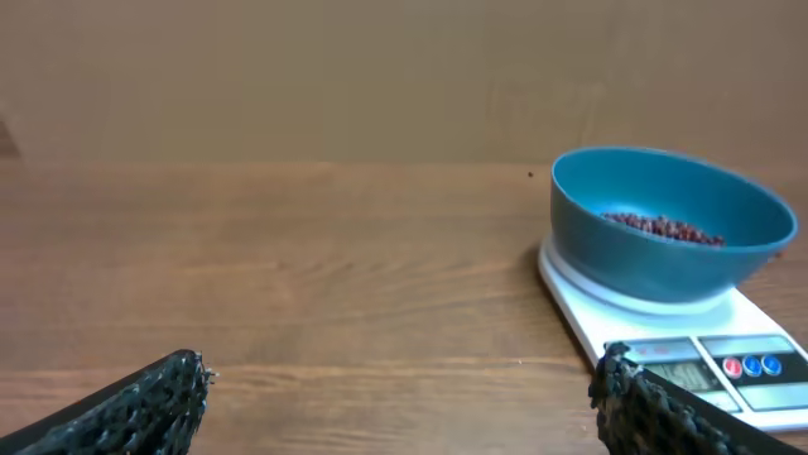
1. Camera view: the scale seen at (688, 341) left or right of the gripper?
Right
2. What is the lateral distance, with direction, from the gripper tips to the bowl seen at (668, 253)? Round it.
17 cm to the right
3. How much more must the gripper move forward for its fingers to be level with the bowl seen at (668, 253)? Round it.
Around 16 cm
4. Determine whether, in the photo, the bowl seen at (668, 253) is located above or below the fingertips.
Above
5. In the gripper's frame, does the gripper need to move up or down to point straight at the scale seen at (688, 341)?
Down
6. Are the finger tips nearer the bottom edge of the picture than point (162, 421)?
No
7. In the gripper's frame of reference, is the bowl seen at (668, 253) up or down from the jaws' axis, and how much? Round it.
6 cm down
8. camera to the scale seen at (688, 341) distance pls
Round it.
Around 29 cm
